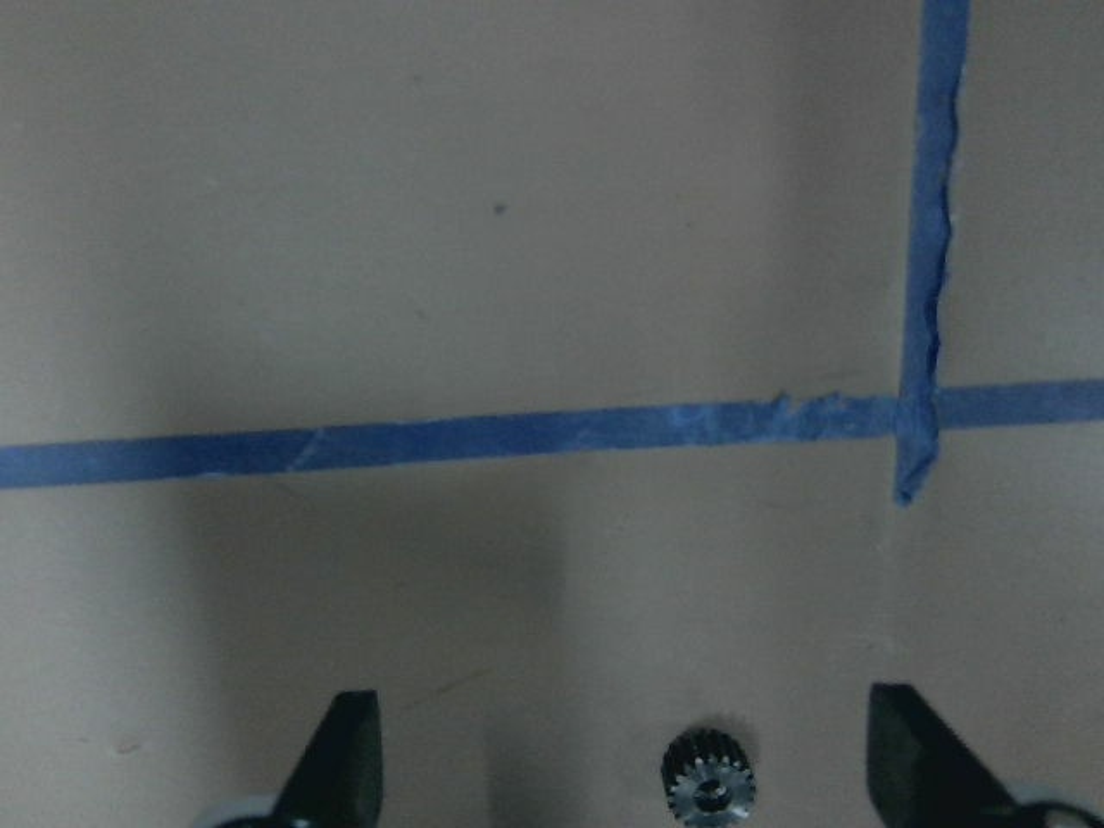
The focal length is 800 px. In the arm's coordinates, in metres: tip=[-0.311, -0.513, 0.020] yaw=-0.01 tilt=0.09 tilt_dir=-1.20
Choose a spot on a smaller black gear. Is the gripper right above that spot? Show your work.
Smaller black gear: at (708, 771)
Going straight down, the gripper lands at: (604, 630)
Gap right in the picture ~ 0.024 m
Gap up in the picture ~ -0.034 m
Picture right, in the arm's axes = (cos(yaw), sin(yaw)) = (cos(-0.01), sin(-0.01)) = (1.000, -0.010)
Picture up, in the arm's axes = (-sin(yaw), cos(yaw)) = (0.010, 1.000)
Move = gap right * picture right + gap up * picture up = 0.024 * (1.000, -0.010) + (-0.034) * (0.010, 1.000) = (0.024, -0.034) m
Target = tip + move = (-0.311, -0.513) + (0.024, -0.034) = (-0.287, -0.547) m
Length of the move = sqrt(0.024**2 + (-0.034)**2) = 0.042 m
Lined up (within 0.02 m)? 0.042 >= 0.02, so no
